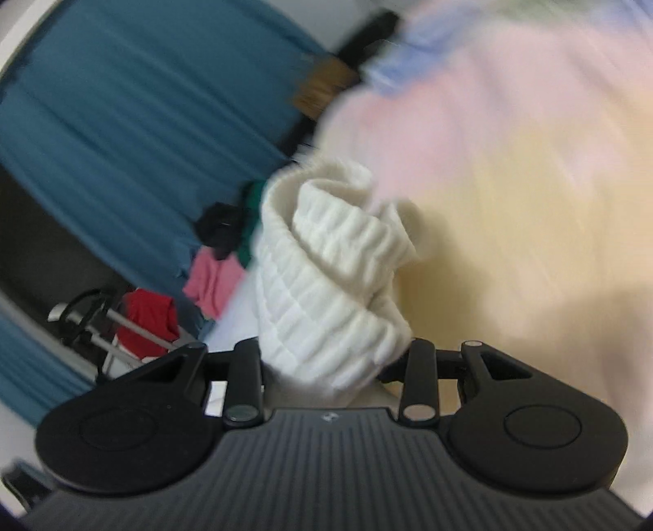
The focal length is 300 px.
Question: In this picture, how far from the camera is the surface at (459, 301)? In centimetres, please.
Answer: 19.3

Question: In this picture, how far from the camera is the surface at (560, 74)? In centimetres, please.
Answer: 17.5

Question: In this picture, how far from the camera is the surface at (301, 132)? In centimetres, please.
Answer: 145.6

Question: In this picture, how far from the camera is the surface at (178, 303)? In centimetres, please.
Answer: 123.7

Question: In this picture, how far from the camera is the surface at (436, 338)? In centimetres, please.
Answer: 19.3

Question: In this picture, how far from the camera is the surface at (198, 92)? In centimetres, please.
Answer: 125.2

